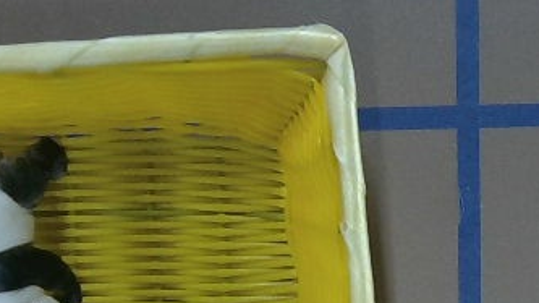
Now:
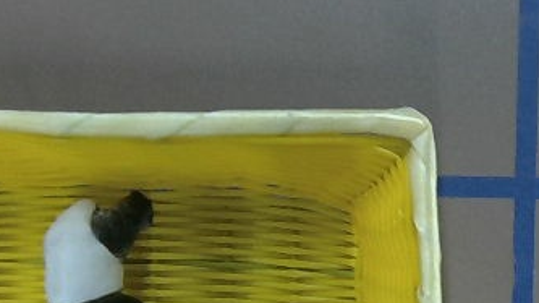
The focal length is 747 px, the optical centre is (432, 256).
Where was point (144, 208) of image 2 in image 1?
[56, 155]
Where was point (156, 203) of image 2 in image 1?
[69, 150]
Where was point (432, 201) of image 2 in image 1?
[353, 127]
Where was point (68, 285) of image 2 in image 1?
out of view
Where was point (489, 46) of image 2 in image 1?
out of view
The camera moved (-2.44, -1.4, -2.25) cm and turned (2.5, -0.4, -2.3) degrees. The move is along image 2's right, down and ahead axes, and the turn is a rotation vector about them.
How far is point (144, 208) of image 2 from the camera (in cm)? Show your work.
In image 1: (56, 155)
Lens distortion: small
With the camera's turn undone = (56, 155) rotated by (-2.5, 0.4, 2.3) degrees = (68, 174)
Disparity in x = 68 - 144 = -76 px
Pixels from centre = 68 - 432 = -364 px
Depth = (focal length * move right - pixels from centre * move ahead) / disparity = (747 * (-2.44) - (-364) * (-2.25)) / (-76) = (-1822.68 - 819) / (-76) = -2641.68 / (-76) = 34.8 cm
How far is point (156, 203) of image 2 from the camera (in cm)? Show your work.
In image 1: (69, 150)
Lens distortion: small
With the camera's turn undone = (69, 150) rotated by (-2.5, 0.4, 2.3) degrees = (81, 169)
Disparity in x = 81 - 156 = -75 px
Pixels from centre = 81 - 432 = -351 px
Depth = (focal length * move right - pixels from centre * move ahead) / disparity = (747 * (-2.44) - (-351) * (-2.25)) / (-75) = (-1822.68 - 789.75) / (-75) = -2612.43 / (-75) = 34.8 cm
